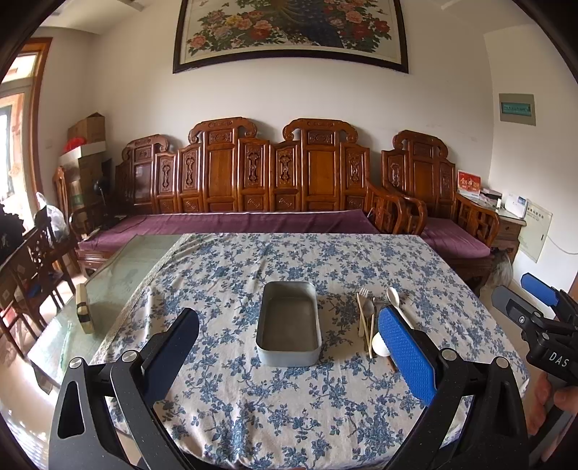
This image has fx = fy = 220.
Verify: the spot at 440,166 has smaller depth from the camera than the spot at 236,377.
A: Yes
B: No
B

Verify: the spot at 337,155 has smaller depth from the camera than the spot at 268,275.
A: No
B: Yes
A

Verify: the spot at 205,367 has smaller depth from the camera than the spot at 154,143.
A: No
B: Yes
B

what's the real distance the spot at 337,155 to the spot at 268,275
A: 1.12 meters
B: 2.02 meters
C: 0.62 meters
A

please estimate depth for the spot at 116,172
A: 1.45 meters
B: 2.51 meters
A

